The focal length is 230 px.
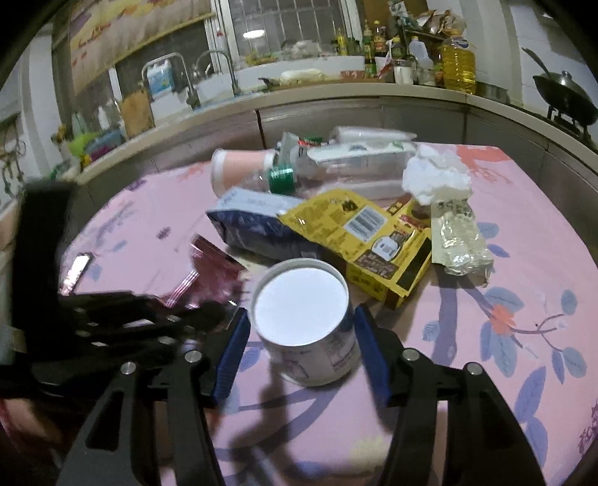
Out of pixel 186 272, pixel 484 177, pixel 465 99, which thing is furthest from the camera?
pixel 465 99

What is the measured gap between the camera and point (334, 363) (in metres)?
0.114

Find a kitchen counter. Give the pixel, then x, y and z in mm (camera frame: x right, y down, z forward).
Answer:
(299, 93), at (-5, -464, 542)

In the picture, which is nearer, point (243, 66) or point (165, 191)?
point (165, 191)

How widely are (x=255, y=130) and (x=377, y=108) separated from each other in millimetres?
390

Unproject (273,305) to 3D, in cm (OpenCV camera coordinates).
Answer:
(-1.4, 2.6, 11.6)

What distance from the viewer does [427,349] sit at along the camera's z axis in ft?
0.418

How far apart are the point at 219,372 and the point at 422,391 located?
0.068 meters

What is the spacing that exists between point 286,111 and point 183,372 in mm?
696

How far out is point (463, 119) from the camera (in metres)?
0.595

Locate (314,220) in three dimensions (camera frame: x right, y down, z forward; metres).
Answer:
(0.009, -0.024, 0.158)

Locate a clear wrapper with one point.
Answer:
(456, 236)

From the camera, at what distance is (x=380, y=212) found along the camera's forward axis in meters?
0.175

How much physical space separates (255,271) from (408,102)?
74.8 centimetres

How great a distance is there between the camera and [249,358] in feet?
0.487

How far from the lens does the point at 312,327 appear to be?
0.339ft

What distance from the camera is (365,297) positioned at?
0.548 ft

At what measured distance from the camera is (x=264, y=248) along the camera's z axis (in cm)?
19.4

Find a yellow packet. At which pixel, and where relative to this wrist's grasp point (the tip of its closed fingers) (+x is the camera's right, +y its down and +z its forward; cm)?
(359, 232), offset (4.0, -5.2, 3.0)

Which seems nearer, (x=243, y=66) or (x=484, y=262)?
(x=484, y=262)

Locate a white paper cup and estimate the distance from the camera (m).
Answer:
(303,318), 0.108 m
